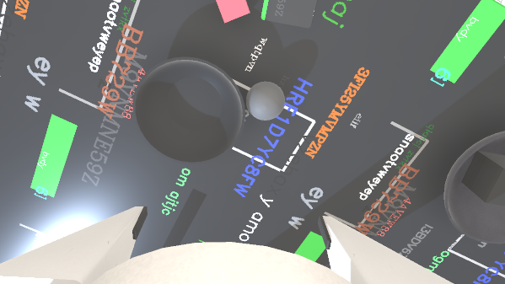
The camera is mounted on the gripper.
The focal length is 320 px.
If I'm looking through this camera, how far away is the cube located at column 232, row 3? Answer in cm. 31 centimeters
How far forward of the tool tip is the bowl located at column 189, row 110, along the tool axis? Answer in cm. 25 centimeters
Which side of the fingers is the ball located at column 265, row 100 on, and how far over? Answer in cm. right 3 centimeters
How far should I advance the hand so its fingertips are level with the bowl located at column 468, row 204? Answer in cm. 24 centimeters
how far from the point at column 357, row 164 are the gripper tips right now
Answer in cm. 31 centimeters
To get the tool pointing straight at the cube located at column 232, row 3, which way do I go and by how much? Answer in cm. left 1 centimeter / up 7 centimeters
